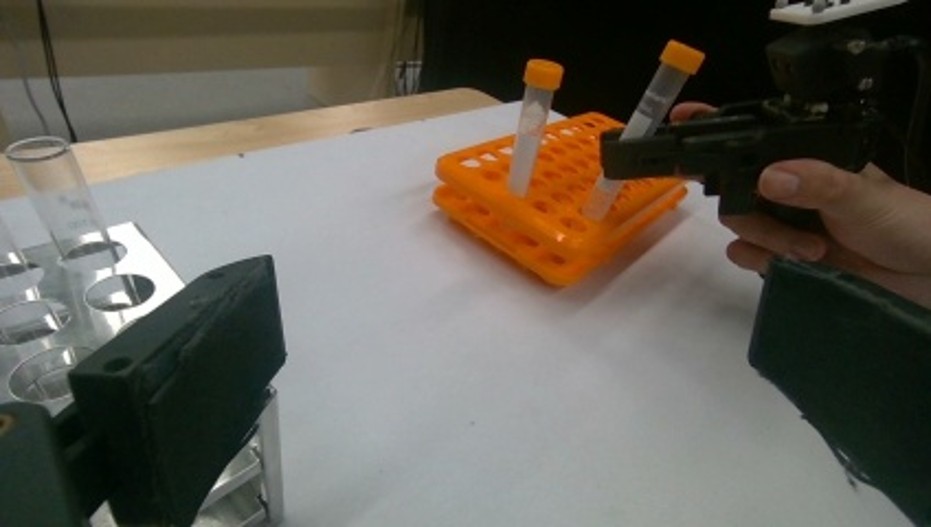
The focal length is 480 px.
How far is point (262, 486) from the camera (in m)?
0.159
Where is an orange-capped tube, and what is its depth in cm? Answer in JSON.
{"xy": [545, 71], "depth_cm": 26.7}
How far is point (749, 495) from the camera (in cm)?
22.7
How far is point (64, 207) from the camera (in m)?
0.148
